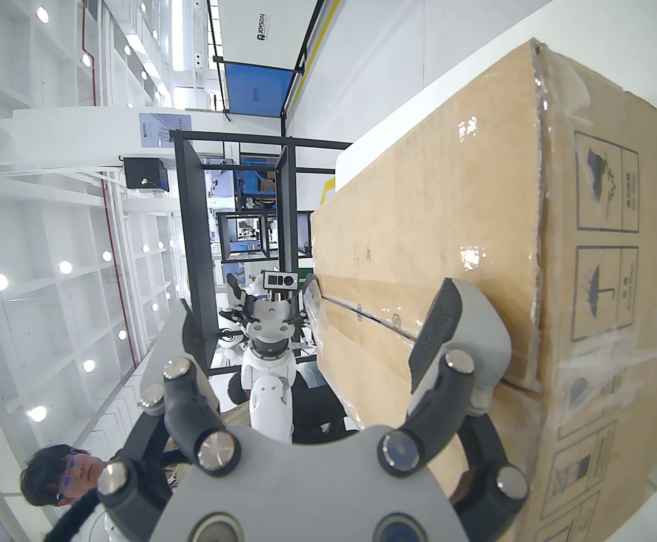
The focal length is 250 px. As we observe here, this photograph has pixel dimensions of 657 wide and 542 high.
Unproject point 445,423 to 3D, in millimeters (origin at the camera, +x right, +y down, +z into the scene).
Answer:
(32, 38, 61)

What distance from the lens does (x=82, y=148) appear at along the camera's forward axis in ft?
8.71

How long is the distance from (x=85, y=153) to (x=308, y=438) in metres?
3.79

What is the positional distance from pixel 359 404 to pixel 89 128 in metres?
3.98

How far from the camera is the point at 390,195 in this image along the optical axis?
0.16 meters

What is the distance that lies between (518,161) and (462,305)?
0.171 ft

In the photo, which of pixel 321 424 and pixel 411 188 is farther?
pixel 321 424

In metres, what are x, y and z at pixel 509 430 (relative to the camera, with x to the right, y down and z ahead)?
(0.069, 0.057, 0.084)

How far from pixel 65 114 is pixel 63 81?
972 millimetres

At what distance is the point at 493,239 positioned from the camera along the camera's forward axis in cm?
8.8

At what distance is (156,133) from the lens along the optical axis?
2.78 metres

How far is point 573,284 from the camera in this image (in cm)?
7.3

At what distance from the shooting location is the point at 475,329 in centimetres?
7.7

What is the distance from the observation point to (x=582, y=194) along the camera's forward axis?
0.07m

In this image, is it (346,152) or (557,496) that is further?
(346,152)

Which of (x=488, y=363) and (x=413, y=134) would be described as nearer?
(x=488, y=363)

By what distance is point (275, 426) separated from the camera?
441 mm
